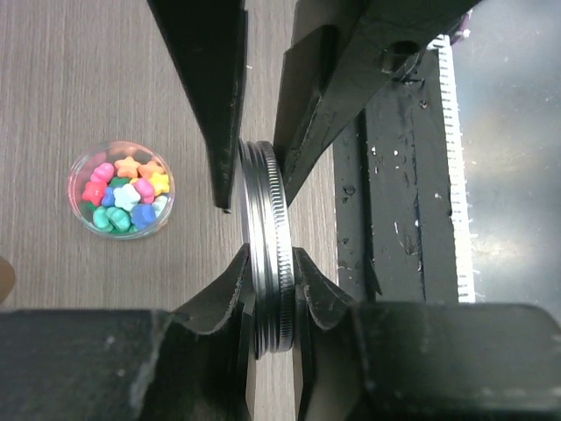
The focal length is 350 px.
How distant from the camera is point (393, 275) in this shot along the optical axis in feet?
1.269

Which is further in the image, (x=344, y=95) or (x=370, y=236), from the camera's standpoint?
(x=370, y=236)

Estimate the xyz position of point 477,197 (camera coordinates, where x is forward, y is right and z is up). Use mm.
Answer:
(424, 243, 18)

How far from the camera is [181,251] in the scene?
0.342m

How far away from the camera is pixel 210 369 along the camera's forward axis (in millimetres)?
52

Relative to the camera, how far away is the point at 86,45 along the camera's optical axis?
0.350m

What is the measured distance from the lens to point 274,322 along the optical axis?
0.102m

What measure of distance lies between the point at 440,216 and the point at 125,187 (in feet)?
1.127

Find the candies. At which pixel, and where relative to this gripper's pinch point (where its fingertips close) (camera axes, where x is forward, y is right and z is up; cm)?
[122, 195], offset (14.3, -13.2, 3.3)

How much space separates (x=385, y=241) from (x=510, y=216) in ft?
0.586

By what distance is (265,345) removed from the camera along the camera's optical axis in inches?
4.18

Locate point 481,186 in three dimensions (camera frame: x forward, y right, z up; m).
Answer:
(0.428, 0.251, 0.032)

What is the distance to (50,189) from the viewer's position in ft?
1.064

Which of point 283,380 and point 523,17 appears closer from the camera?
point 283,380

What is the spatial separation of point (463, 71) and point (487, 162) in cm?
12.5

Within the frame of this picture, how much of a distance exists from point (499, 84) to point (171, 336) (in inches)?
21.77

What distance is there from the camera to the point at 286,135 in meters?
0.116

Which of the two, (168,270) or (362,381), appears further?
(168,270)

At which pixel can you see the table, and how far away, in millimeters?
(88, 70), 347 millimeters
